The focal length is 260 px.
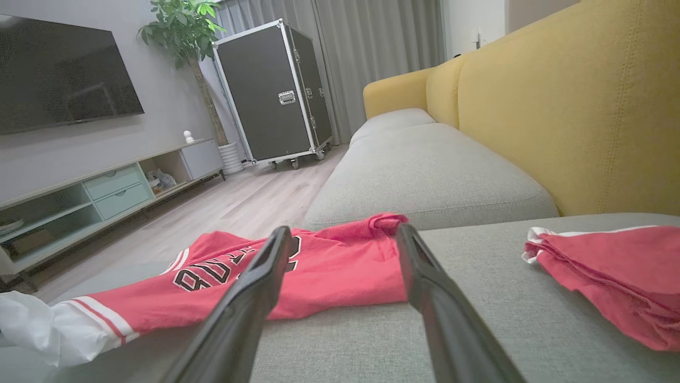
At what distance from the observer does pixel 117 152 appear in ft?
7.143

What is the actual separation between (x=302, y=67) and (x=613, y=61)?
99.52 inches

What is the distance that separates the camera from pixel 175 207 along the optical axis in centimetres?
235.4

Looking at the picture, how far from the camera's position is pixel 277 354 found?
9.34 inches

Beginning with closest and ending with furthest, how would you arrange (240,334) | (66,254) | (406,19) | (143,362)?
(240,334), (143,362), (66,254), (406,19)

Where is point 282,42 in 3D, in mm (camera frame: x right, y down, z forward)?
(-494, -1477, 2245)

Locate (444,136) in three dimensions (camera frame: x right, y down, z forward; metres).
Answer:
(0.411, -0.301, 1.026)

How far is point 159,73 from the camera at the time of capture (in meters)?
2.660

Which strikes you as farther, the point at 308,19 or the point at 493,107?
the point at 308,19

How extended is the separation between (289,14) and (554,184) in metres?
3.612

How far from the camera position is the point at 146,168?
2403mm

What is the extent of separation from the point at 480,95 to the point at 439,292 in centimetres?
114.2

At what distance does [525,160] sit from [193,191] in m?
2.995

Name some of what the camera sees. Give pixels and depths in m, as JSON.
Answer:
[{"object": "yellow backrest", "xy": [558, 117], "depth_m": 0.509}, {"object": "black wheeled case", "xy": [271, 90], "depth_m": 2.428}, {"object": "jersey", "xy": [297, 271], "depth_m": 0.340}]

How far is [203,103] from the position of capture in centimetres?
324.5

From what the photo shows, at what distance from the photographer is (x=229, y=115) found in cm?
354.7

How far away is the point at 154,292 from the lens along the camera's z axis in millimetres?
303

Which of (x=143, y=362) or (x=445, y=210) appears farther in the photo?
(x=445, y=210)
